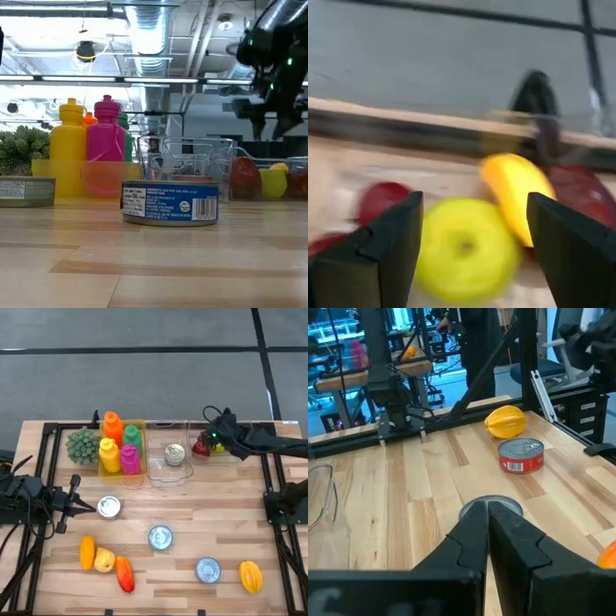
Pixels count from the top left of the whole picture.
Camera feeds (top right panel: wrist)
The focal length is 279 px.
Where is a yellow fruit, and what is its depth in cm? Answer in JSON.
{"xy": [515, 193], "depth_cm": 17.3}
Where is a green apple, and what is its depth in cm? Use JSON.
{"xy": [462, 248], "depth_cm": 16.2}
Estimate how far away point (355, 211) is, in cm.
21.0
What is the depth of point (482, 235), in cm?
16.4
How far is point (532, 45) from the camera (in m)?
1.584
